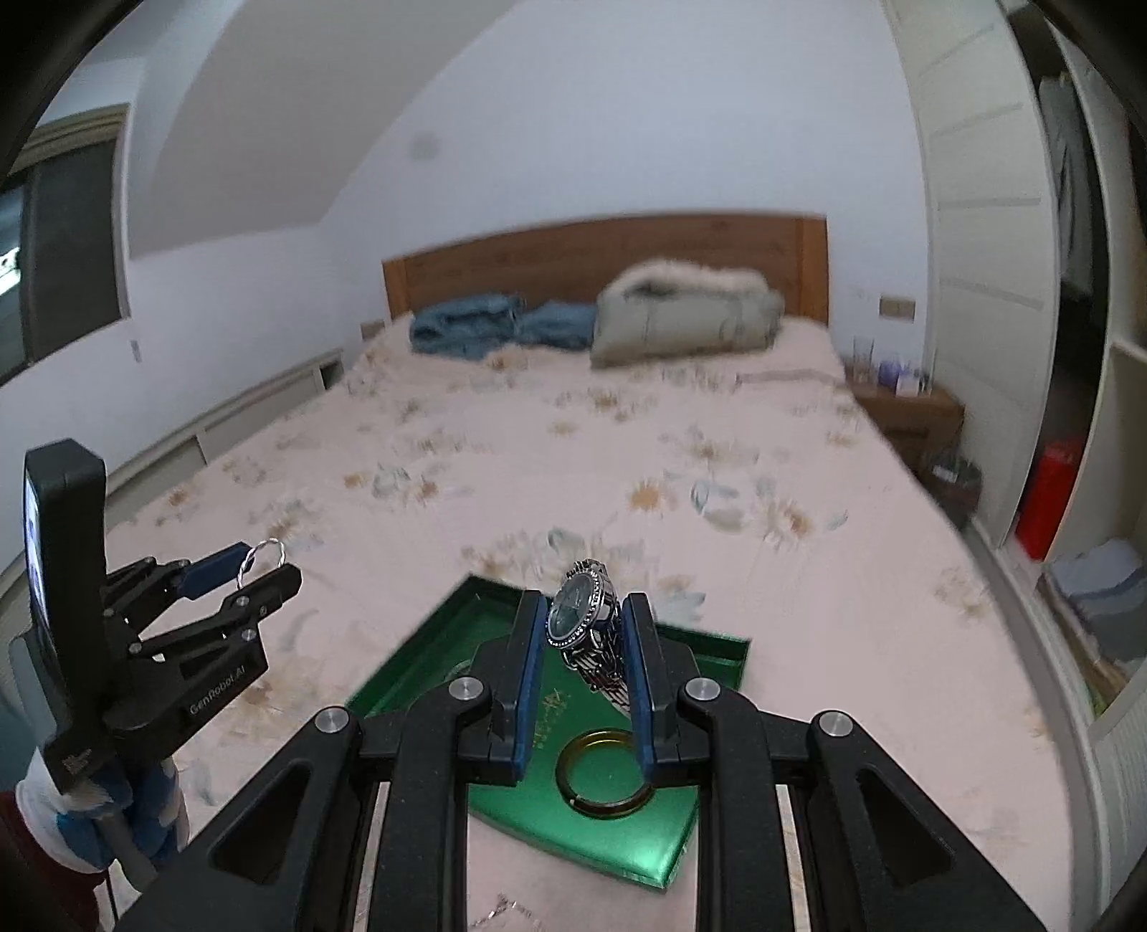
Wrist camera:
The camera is 32.5 cm above the bed.
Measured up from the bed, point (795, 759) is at 25.0 cm.
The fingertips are 23.0 cm off the bed.
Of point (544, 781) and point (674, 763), point (544, 781) is lower.
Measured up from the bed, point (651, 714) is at 25.3 cm.
